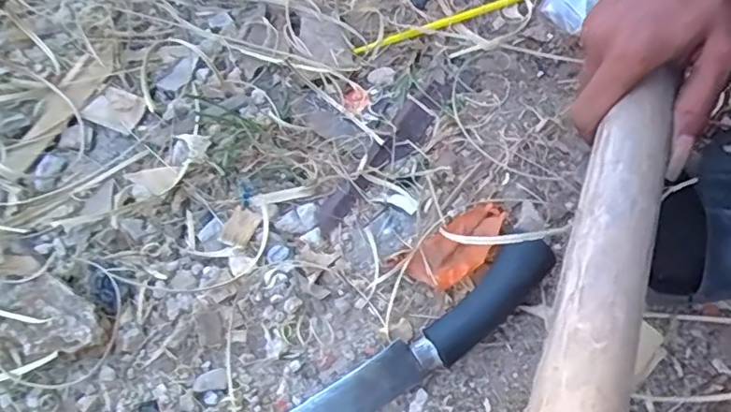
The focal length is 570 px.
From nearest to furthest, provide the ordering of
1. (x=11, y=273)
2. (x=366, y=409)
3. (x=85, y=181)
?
(x=366, y=409), (x=11, y=273), (x=85, y=181)

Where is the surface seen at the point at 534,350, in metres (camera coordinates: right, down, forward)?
(0.113, 0.096, 0.383)

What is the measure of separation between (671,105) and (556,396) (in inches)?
7.38

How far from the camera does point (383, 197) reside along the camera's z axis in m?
0.433

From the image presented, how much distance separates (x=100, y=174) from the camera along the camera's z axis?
445 mm

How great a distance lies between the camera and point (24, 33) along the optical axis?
49.8 centimetres

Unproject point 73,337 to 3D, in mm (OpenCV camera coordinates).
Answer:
(-185, 83, 363)

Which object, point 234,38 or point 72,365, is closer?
point 72,365

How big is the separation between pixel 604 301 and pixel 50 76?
1.523 ft

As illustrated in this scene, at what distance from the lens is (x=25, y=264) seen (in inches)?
15.89

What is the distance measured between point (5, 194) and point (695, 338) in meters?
0.509

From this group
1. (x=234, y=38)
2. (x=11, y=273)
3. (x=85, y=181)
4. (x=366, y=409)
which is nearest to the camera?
(x=366, y=409)

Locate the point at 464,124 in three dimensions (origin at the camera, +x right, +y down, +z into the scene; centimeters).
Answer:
(8.0, -6.6, 46.4)

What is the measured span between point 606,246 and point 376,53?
290 millimetres

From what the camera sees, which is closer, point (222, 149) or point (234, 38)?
point (222, 149)

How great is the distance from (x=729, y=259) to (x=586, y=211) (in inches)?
5.77

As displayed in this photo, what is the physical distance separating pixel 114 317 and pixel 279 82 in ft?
0.742

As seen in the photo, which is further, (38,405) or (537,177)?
(537,177)

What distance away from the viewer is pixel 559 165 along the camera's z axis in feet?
1.457

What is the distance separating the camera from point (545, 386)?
0.251m

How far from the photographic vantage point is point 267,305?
40.2 cm

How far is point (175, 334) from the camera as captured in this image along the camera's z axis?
0.389 meters

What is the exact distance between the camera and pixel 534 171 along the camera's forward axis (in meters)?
0.440
